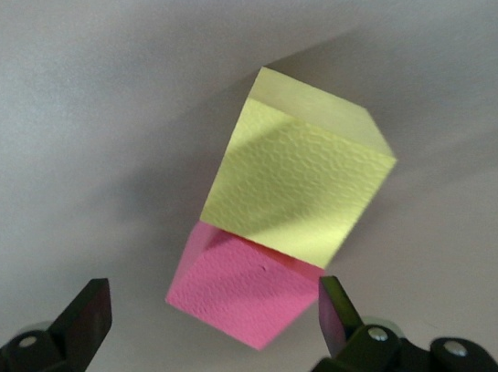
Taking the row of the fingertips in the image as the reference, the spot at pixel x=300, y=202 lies above it.
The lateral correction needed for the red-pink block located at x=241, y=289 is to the right.
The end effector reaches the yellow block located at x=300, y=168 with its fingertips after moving 3.5 centimetres right, 5.7 centimetres up and 1.8 centimetres back.
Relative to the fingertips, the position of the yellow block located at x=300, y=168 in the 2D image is higher.
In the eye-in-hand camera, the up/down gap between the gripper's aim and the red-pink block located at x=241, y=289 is 0.8 centimetres down.
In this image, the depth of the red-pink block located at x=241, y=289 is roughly 17.4 centimetres.
